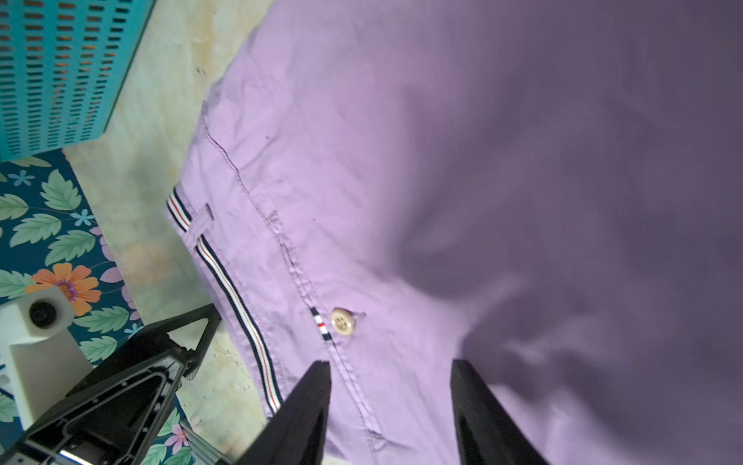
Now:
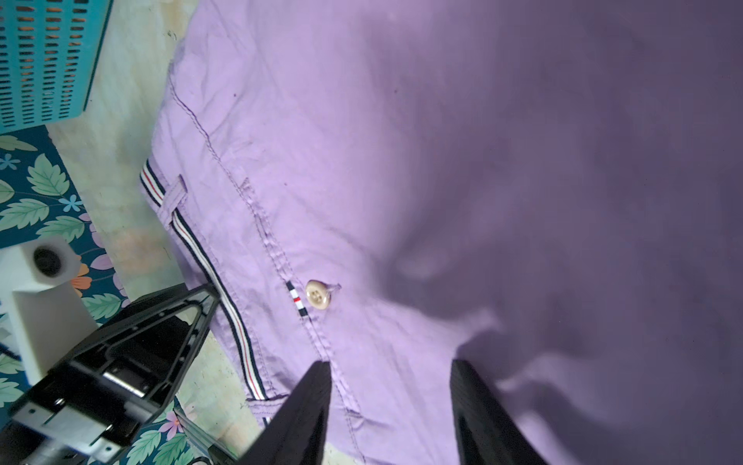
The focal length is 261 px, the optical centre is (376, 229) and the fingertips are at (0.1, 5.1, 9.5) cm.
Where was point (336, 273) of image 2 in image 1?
[361, 302]
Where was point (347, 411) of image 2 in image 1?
[369, 432]
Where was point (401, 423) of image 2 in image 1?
[424, 446]
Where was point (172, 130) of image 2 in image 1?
[203, 164]
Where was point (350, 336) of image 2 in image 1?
[373, 361]
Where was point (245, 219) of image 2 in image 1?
[271, 248]
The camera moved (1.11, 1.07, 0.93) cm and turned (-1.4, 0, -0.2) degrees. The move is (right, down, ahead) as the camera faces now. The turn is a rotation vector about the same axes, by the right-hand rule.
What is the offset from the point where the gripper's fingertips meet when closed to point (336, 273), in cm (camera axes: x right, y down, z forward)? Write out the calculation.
In image 1: (361, 302)
Lens distortion: small
Corrected for the turn = (361, 302) rotated by (1.4, 0, 0.2) degrees = (361, 295)
Disparity in x = 361 - 336 = 25 px
Pixels from centre = 361 - 376 = -15 px
Depth = (focal length * move right - pixels from centre * move ahead) / disparity = (261 * 1.11 - (-15) * 0.93) / 25 = (289.71 - (-13.95)) / 25 = 303.66 / 25 = 12.1 cm
Right of the camera ≈ -1.9 cm
Down from the camera ≈ 1.9 cm
Offset = (right, down, depth) - fingertips = (-1.9, 1.9, 12.1) - (0.1, 5.1, 9.5) = (-2.0, -3.2, 2.6) cm
Is that point where the fingertips would close? no
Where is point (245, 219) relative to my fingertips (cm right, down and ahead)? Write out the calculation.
In image 1: (271, 248)
Lens distortion: small
Corrected for the turn = (271, 248) rotated by (1.4, 0, 0.2) degrees = (271, 241)
Disparity in x = 271 - 245 = 26 px
Pixels from centre = 271 - 376 = -105 px
Depth = (focal length * move right - pixels from centre * move ahead) / disparity = (261 * 1.11 - (-105) * 0.93) / 26 = (289.71 - (-97.65)) / 26 = 387.36 / 26 = 14.9 cm
Right of the camera = (x - centre x) * depth / focal length = (245 - 376) * 14.9 / 261 = -7.5 cm
Down from the camera = (y - centre y) * depth / focal length = (219 - 229) * 14.9 / 261 = -0.6 cm
Offset = (right, down, depth) - fingertips = (-7.5, -0.6, 14.9) - (0.1, 5.1, 9.5) = (-7.6, -5.7, 5.4) cm
Is that point where the fingertips would close? no
